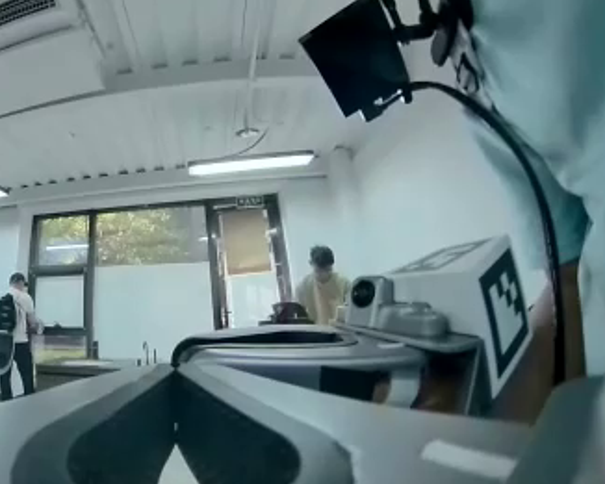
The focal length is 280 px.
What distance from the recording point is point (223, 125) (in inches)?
103.06

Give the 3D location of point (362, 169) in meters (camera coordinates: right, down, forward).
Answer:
(0.744, -0.851, 3.511)

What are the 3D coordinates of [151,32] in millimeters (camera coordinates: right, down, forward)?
(-871, -1425, 1404)

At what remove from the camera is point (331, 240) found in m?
3.819

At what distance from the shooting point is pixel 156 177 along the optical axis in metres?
3.079

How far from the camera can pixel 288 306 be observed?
2.006 m

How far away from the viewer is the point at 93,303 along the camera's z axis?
2869mm

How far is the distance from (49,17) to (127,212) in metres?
2.884

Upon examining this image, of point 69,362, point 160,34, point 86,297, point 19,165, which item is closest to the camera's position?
point 160,34

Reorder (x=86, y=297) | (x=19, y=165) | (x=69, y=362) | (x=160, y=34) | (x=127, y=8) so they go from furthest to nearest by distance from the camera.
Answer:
(x=86, y=297) → (x=19, y=165) → (x=69, y=362) → (x=160, y=34) → (x=127, y=8)

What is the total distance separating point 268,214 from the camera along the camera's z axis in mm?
3850

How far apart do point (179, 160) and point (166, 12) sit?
6.281ft

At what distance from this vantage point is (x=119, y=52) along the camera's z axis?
143.9 cm

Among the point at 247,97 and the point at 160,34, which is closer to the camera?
the point at 160,34

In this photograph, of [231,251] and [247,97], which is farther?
[231,251]

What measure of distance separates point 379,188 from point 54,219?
427.2 centimetres

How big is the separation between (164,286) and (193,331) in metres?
0.688

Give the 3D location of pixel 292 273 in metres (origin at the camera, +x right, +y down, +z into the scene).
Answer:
(-0.118, 0.395, 3.623)

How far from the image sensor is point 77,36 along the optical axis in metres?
0.935

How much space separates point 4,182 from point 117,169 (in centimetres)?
168.9

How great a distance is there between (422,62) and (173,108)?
2201mm

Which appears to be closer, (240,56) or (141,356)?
(240,56)

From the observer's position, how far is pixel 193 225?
352.3 centimetres
